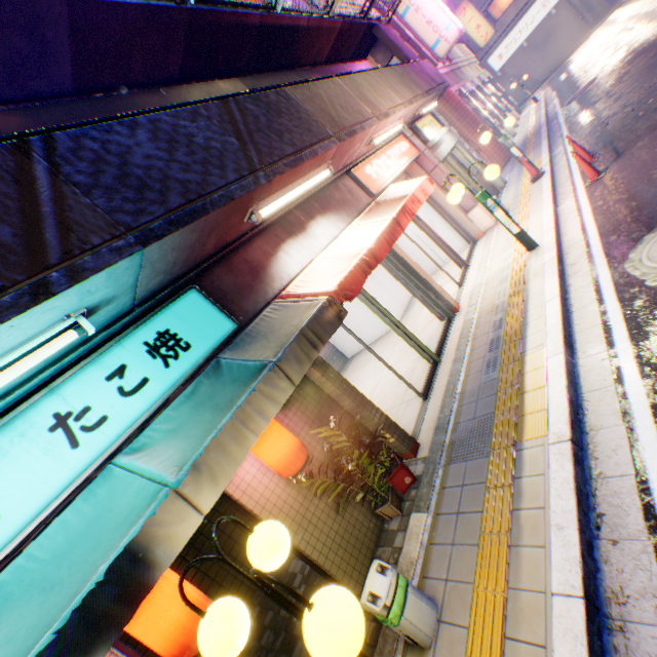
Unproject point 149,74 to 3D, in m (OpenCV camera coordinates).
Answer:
(-2.96, -4.20, 5.43)

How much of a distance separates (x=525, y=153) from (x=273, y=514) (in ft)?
56.1

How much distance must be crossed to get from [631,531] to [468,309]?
528 centimetres

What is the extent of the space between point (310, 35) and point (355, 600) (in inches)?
440

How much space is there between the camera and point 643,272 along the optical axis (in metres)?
4.40

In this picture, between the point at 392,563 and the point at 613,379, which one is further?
the point at 392,563

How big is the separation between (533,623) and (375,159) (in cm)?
867

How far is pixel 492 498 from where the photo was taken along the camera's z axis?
139 inches

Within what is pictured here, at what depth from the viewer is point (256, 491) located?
3.99 m

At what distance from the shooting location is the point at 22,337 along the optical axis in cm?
227

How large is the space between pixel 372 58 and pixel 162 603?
16302 mm

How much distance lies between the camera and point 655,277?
4.18 meters

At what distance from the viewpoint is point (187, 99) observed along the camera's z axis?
602 cm

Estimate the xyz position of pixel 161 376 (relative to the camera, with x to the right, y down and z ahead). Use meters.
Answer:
(-1.67, 0.48, 3.30)

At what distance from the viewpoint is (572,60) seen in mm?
26047

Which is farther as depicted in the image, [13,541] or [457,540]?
[457,540]

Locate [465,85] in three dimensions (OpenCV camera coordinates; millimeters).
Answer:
(7353, -13026, 17625)

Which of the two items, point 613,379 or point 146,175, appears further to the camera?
point 613,379

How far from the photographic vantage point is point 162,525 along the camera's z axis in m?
2.21

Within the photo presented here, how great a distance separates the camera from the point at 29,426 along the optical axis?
2.61m

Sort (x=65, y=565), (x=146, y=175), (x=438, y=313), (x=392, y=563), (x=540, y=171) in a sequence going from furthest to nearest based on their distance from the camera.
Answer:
(x=540, y=171) > (x=438, y=313) > (x=392, y=563) > (x=146, y=175) > (x=65, y=565)

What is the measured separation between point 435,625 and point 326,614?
245 centimetres

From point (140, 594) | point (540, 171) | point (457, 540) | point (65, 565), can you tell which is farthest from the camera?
point (540, 171)
